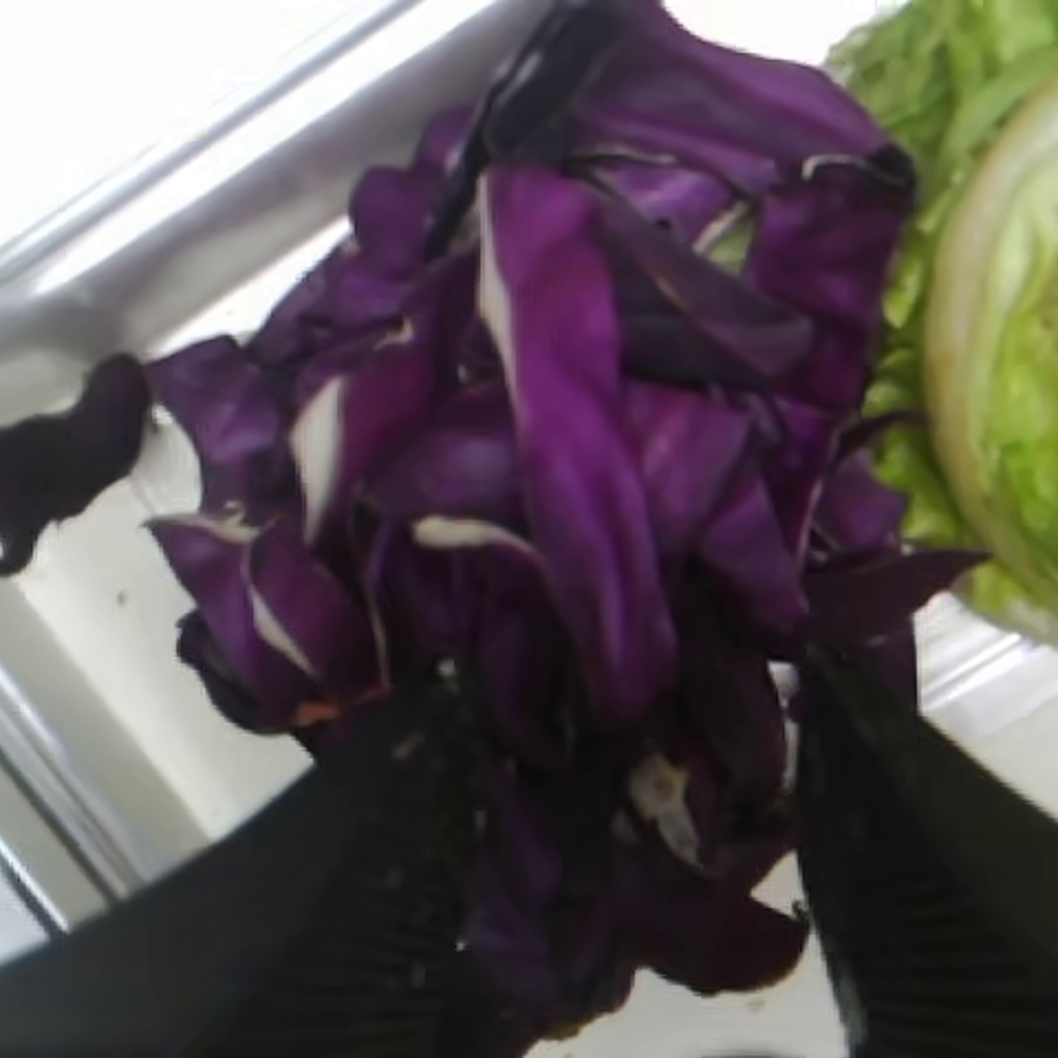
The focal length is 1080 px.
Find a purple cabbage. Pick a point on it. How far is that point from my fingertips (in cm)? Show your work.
Where the fingertips would meet: pixel (641, 728), depth ≈ 12.1 cm
Purple cabbage: pixel (545, 450), depth ≈ 12.7 cm
Ahead = object depth - fingertip depth = 12.7 - 12.1 = 0.6 cm
Right of the fingertips ≈ -1.1 cm
Down from the fingertips ≈ -3.1 cm
Straight-line distance = √(ahead² + right² + down²) = √(0.6² + (-1.1)² + (-3.1)²) = 3.3 cm
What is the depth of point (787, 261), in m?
0.14
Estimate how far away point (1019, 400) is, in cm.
13.9
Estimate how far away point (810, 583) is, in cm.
14.5
